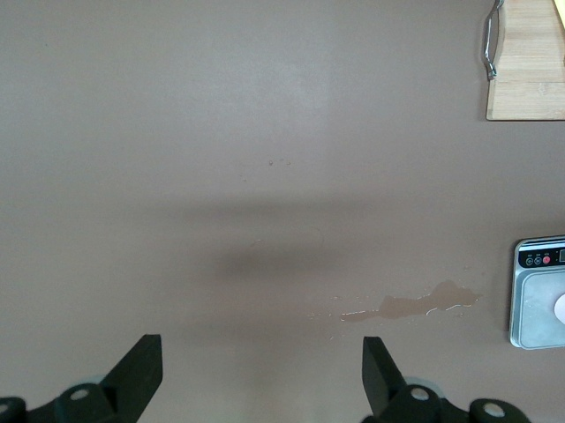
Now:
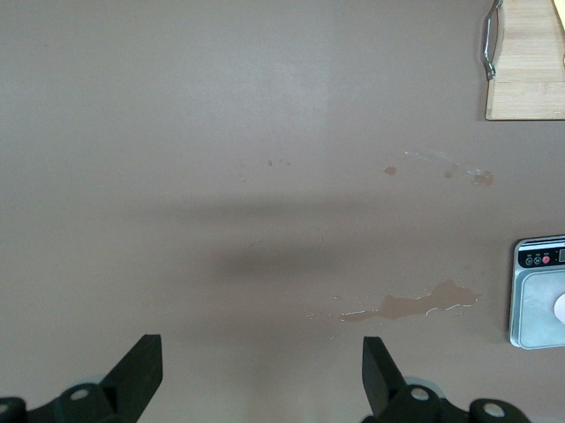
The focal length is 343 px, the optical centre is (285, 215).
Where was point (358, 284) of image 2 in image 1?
[359, 284]
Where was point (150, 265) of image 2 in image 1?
[150, 265]
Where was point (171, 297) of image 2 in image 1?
[172, 297]
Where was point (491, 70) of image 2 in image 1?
[491, 70]
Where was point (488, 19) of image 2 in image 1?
[489, 20]
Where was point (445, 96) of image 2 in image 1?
[446, 96]
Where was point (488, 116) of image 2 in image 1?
[489, 117]
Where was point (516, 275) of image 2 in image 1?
[517, 275]
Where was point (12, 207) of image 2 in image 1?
[13, 207]
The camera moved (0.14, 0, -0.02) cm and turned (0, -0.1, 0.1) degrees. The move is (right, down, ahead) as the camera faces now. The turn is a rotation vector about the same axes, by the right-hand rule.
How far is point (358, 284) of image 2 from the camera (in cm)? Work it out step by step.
In image 1: (359, 284)
Lens distortion: small
With the camera's turn undone = (359, 284) rotated by (0, 0.1, -0.1) degrees = (360, 284)
Parallax in x = 360 - 358 = 2 px, too small to triangulate
Depth by eye ≈ 59.0 cm
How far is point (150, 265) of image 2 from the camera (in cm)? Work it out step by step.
In image 1: (150, 265)
Lens distortion: small
With the camera's turn undone = (150, 265) rotated by (0, 0.1, -0.1) degrees = (151, 265)
Parallax in x = 151 - 150 = 1 px, too small to triangulate
Depth by eye ≈ 56.6 cm
